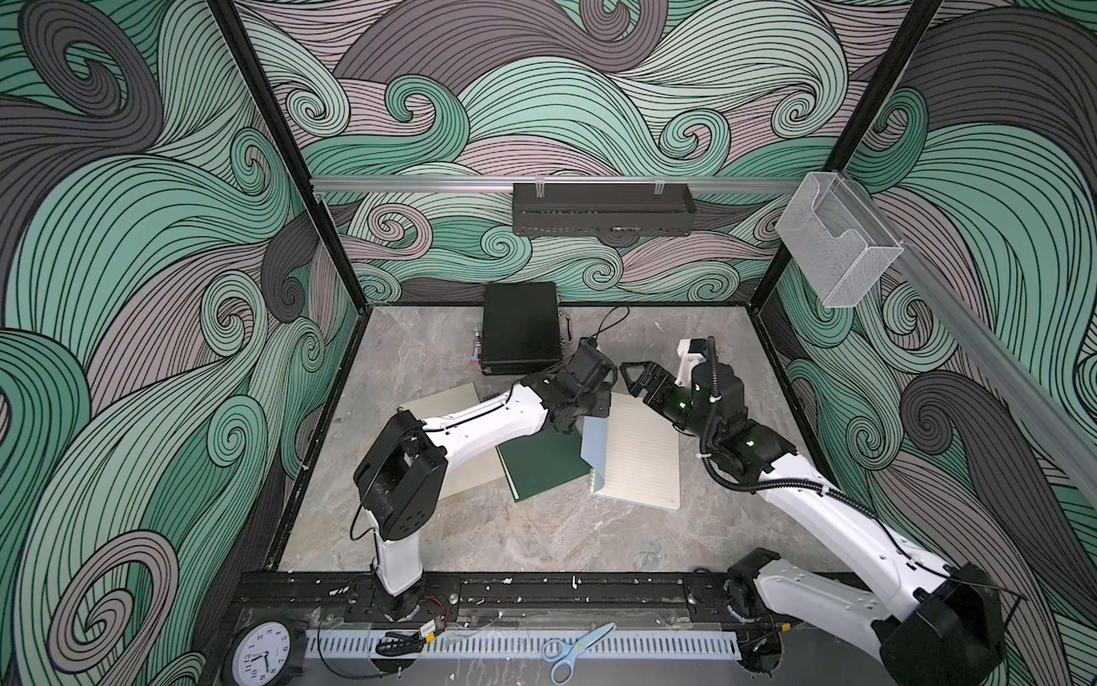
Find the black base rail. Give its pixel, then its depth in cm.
(709, 590), 75.6 cm
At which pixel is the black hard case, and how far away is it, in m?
(519, 319), 1.181 m
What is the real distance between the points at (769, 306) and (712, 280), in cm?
18.4
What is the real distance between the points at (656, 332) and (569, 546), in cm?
61.8
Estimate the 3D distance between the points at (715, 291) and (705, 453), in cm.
79.9
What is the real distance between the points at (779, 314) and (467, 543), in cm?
101.3
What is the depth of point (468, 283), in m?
1.265
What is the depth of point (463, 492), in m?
0.869
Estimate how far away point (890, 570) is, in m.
0.418
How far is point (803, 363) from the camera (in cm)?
106.7
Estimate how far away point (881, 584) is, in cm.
42.8
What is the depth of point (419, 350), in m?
1.136
